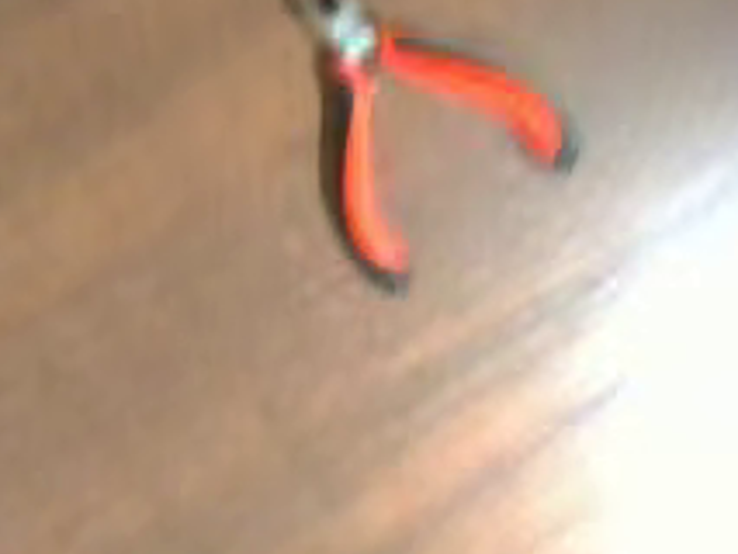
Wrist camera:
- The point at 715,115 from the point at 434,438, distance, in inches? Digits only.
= 6.1
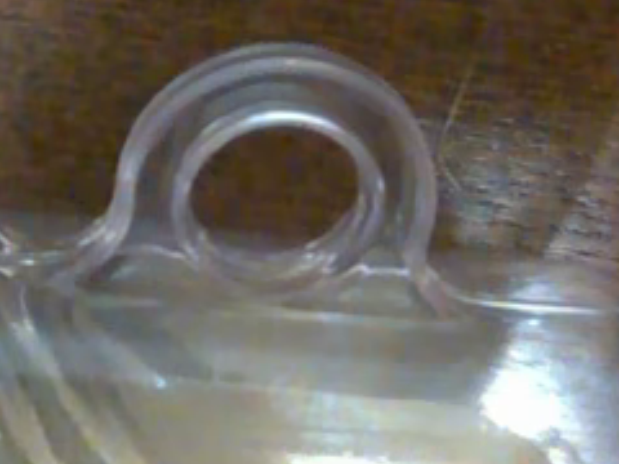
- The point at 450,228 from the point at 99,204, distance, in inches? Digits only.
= 1.3
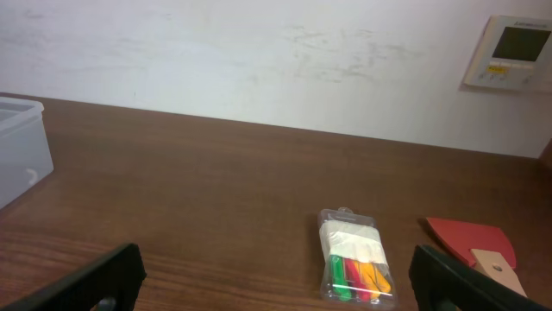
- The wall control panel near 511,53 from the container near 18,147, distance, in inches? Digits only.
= 30.9
